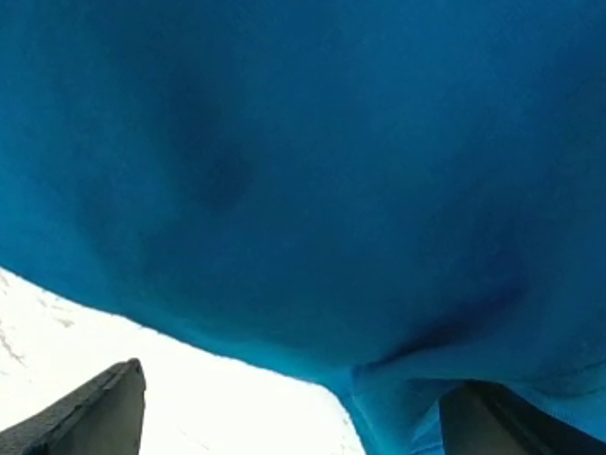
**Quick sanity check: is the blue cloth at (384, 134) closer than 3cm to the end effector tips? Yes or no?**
No

